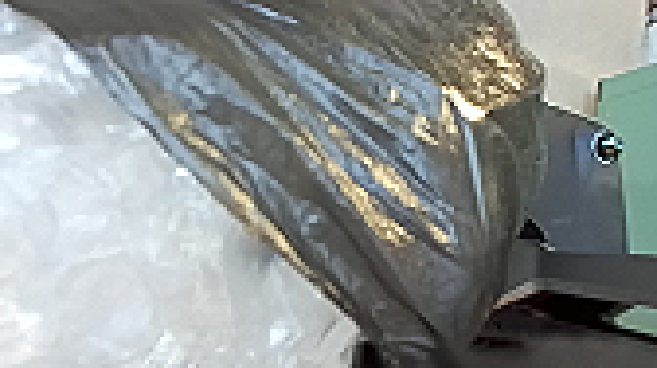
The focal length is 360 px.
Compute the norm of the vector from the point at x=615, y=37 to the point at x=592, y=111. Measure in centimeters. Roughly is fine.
approximately 26 centimeters
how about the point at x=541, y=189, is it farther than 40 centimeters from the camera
yep
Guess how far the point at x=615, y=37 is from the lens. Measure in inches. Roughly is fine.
approximately 41 inches
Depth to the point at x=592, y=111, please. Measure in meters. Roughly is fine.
approximately 1.00 meters
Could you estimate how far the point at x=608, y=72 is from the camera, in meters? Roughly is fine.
approximately 1.03 meters
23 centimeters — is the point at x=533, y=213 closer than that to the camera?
nope
